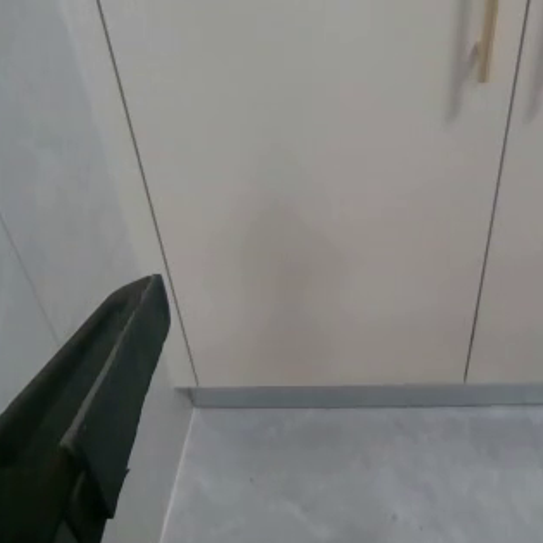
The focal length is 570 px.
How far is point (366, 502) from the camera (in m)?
0.826
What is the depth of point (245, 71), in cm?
56.7
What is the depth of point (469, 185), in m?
0.646
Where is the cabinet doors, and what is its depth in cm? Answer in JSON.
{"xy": [340, 173], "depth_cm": 63.8}
